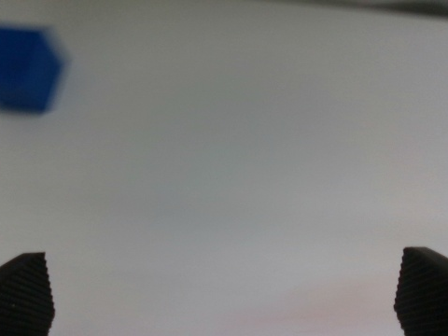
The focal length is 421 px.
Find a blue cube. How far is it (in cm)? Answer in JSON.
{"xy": [15, 68], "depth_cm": 33.9}
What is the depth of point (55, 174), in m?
0.356
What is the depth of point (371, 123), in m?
0.360
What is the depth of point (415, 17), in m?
0.389
